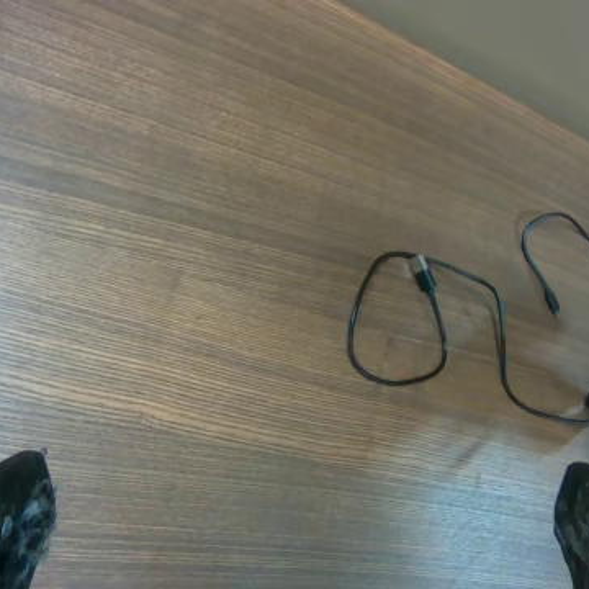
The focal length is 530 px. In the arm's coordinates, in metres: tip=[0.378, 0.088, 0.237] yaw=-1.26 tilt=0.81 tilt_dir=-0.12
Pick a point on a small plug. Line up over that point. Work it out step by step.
Small plug: at (418, 262)
Spot straight below the gripper: (141, 448)
Offset right in the picture ≈ 0.207 m
Offset up in the picture ≈ 0.147 m
Picture right, in the arm's axes = (cos(yaw), sin(yaw)) = (cos(-1.26), sin(-1.26)) = (0.306, -0.952)
Picture up, in the arm's axes = (-sin(yaw), cos(yaw)) = (0.952, 0.306)
Move = offset right × picture right + offset up × picture up = 0.207 × (0.306, -0.952) + 0.147 × (0.952, 0.306) = (0.203, -0.152) m
Goal = tip + move = (0.378, 0.088) + (0.203, -0.152) = (0.581, -0.064) m
Length of the move = √(0.203² + (-0.152)²) = 0.254 m
Already lined up (within 0.02 m)? 0.254 ≥ 0.02, so no
